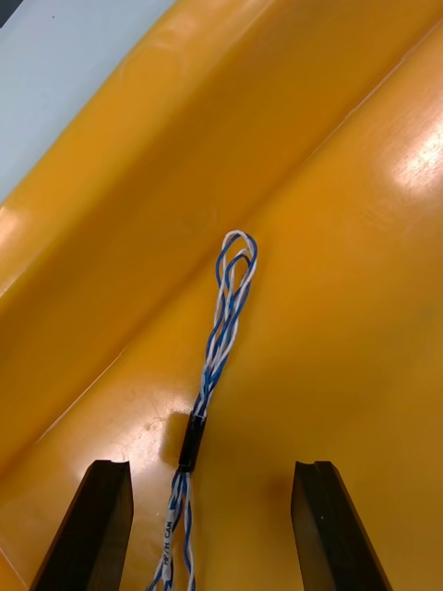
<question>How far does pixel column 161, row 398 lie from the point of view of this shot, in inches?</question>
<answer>Approximately 5.0 inches</answer>
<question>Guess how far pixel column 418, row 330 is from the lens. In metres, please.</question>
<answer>Approximately 0.111 metres</answer>
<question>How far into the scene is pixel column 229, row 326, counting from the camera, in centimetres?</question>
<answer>Approximately 12.1 centimetres</answer>
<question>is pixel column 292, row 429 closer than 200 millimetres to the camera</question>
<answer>Yes</answer>
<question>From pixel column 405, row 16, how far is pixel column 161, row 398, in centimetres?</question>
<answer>Approximately 13.8 centimetres</answer>
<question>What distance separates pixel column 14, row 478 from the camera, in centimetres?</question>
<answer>Approximately 13.6 centimetres</answer>
